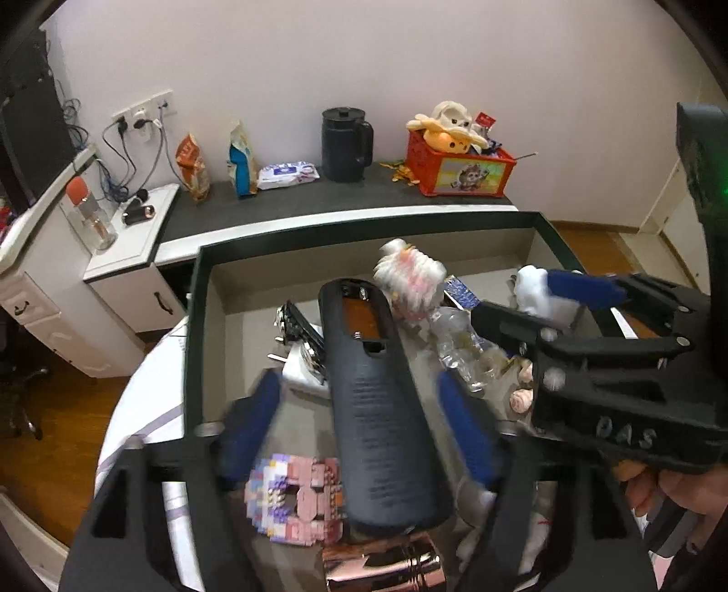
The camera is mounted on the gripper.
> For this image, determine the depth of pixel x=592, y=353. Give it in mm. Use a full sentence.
Relative to the camera, pixel x=592, y=353 sits at a depth of 65 mm.
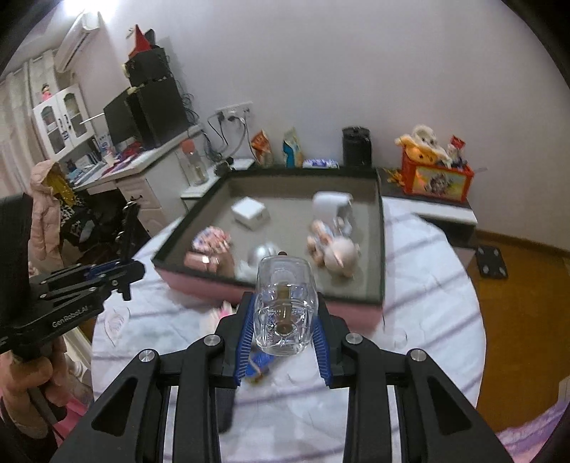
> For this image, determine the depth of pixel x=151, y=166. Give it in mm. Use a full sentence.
Relative to the camera, pixel x=151, y=166 sits at a depth of 909 mm.
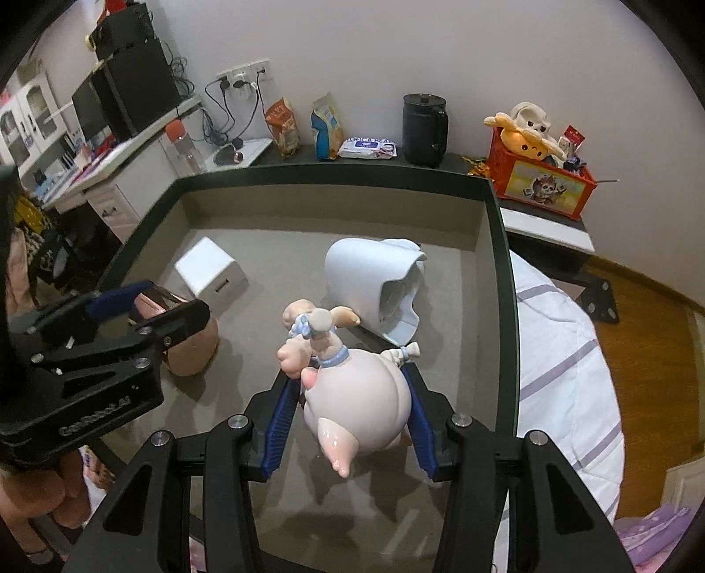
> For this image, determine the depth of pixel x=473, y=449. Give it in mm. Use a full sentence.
Relative to the camera, pixel x=473, y=449 sits at a depth of 60 mm.
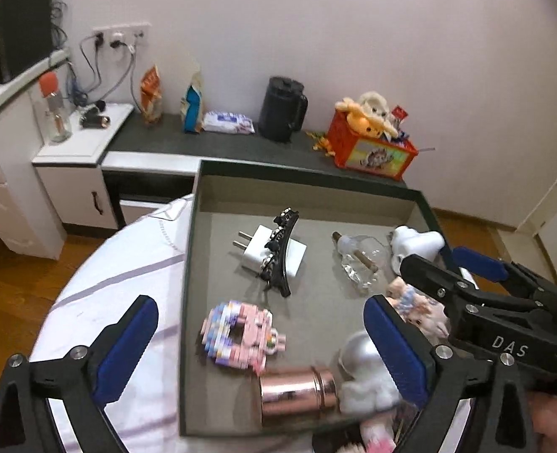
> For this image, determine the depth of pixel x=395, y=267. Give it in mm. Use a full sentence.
Relative to the camera, pixel x=395, y=267 sits at a depth of 278 mm.
